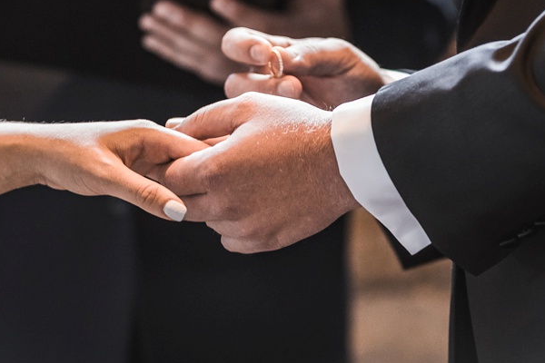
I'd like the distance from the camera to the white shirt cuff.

~662 mm.

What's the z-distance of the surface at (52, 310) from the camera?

~987 mm.

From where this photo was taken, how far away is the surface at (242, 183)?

~689 mm.

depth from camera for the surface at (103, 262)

~978 mm.

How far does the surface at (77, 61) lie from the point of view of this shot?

~924 mm.

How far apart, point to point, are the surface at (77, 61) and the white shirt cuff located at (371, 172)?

~326 mm.

